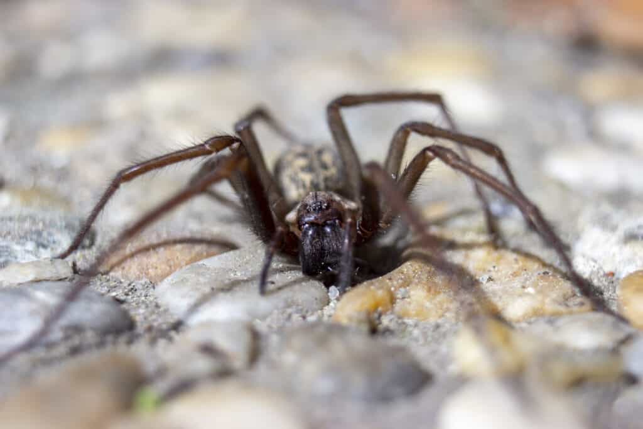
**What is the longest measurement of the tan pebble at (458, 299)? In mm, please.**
19

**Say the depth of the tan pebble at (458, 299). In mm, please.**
78

